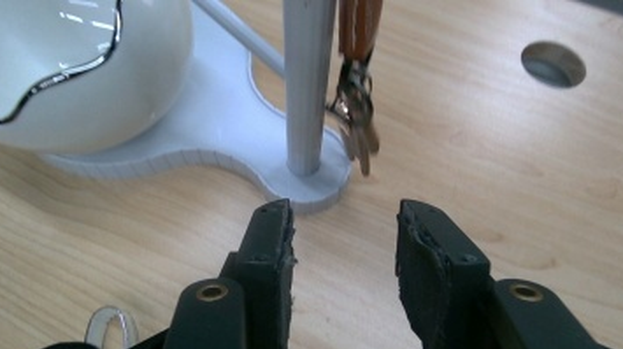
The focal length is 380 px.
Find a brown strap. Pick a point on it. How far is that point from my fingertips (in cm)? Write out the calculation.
Where the fingertips would meet: pixel (345, 232), depth ≈ 11.2 cm
Brown strap: pixel (350, 30), depth ≈ 14.4 cm
Forward = object depth − fingertip depth = 14.4 − 11.2 = 3.2 cm
Right of the fingertips ≈ 0.4 cm
Down from the fingertips ≈ -7.4 cm
Straight-line distance = √(forward² + right² + down²) = √(3.2² + 0.4² + (-7.4)²) = 8.1 cm
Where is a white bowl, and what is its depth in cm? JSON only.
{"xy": [21, 76], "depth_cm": 22.8}
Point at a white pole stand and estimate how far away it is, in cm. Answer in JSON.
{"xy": [223, 128], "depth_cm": 23.9}
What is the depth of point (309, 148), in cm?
20.4
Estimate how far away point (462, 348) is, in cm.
7.8
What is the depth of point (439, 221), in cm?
9.1
